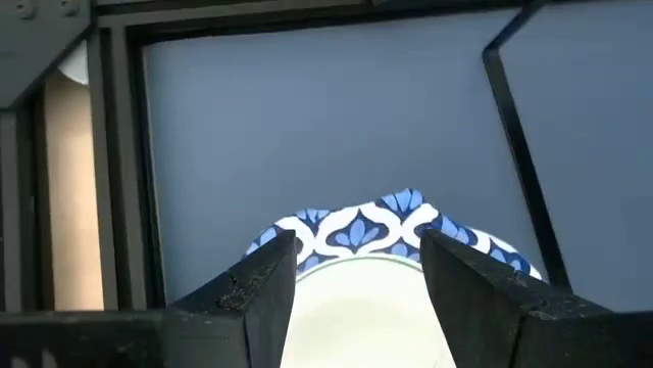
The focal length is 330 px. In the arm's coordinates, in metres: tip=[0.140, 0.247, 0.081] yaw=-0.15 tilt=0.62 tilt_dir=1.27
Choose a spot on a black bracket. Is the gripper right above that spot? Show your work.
Black bracket: pixel (44, 25)
Going straight down, the gripper lands at: (329, 261)
Error right in the image ≈ -0.178 m
Error up in the image ≈ 0.139 m
Image right, in the arm's axes = (cos(yaw), sin(yaw)) = (cos(-0.15), sin(-0.15)) = (0.989, -0.149)
Image up, in the arm's axes = (-sin(yaw), cos(yaw)) = (0.149, 0.989)
Move = error right × image right + error up × image up = -0.178 × (0.989, -0.149) + 0.139 × (0.149, 0.989) = (-0.155, 0.164) m
New position = tip + move = (0.140, 0.247) + (-0.155, 0.164) = (-0.015, 0.411) m
Distance to move = √((-0.155)² + 0.164²) = 0.226 m
Lined up (within 0.02 m)? 0.226 ≥ 0.02, so no
